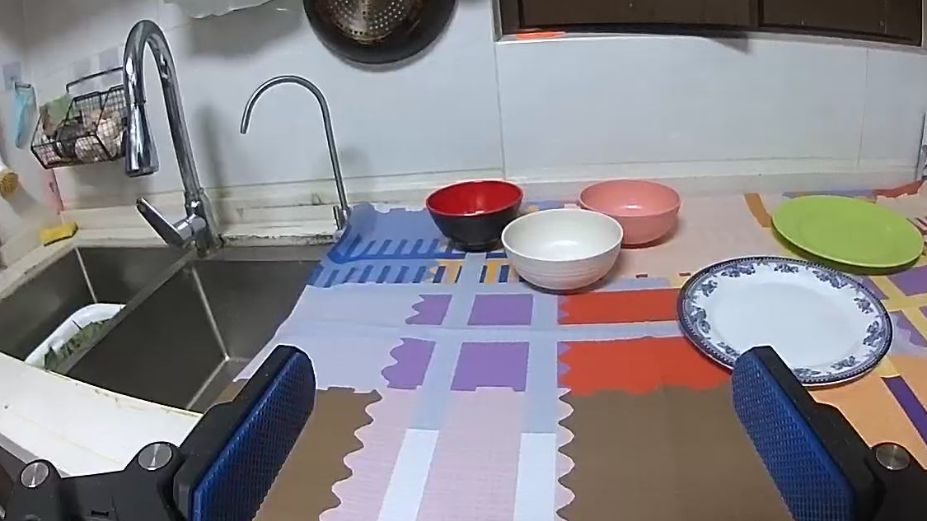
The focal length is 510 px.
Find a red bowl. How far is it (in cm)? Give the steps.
Pixel: (476, 223)
Edges: (431, 215), (515, 215)
Apparent span = 515 - 431 = 84 px
Real span ≈ 9.9 cm
Distance from the camera = focal length × real span / apparent span = 510 × 9.9 / 84 = 60.1 cm
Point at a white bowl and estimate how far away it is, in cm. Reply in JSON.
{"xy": [554, 264], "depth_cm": 48.4}
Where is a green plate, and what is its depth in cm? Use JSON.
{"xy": [847, 230], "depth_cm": 59.0}
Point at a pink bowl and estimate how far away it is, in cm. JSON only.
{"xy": [613, 197], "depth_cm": 67.1}
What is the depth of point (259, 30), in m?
0.672
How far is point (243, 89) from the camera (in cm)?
70.9
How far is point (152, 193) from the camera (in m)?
0.793
